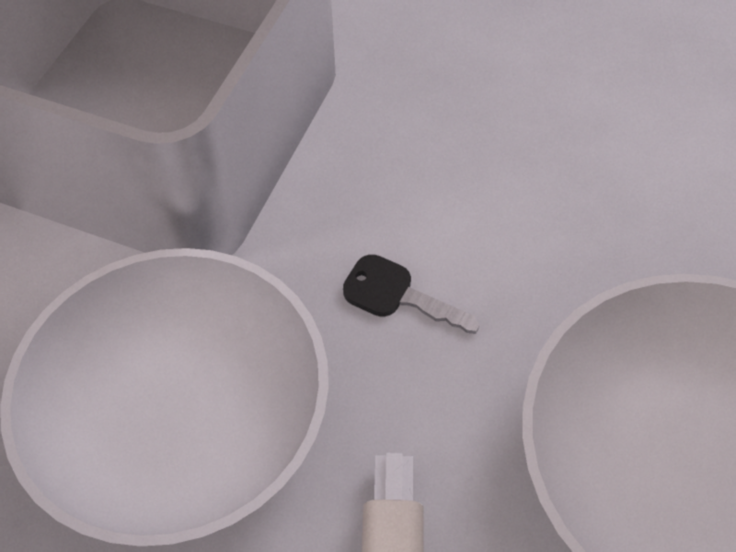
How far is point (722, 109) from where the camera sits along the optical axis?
377mm

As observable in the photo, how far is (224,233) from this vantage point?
1.083 feet

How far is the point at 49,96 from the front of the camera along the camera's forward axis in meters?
0.381

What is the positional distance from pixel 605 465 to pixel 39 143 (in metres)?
0.208

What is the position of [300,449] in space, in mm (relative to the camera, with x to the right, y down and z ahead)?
(-20, 51, 277)

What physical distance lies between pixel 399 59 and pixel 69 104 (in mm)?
135

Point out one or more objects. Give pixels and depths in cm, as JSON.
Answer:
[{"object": "bowl", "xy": [164, 396], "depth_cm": 30.9}]

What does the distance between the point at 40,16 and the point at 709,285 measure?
270mm

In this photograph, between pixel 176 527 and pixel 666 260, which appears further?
pixel 666 260

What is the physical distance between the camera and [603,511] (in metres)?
0.285

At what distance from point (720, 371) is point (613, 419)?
0.134 ft

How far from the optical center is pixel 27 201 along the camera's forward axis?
1.137 ft

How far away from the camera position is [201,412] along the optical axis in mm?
306

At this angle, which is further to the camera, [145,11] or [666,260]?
[145,11]

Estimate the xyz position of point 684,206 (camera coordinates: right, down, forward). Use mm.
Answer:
(118, -26, 352)

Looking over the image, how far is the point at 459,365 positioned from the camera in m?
0.318

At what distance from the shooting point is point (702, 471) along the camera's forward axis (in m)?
0.293

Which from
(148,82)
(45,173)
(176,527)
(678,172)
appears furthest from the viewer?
(148,82)
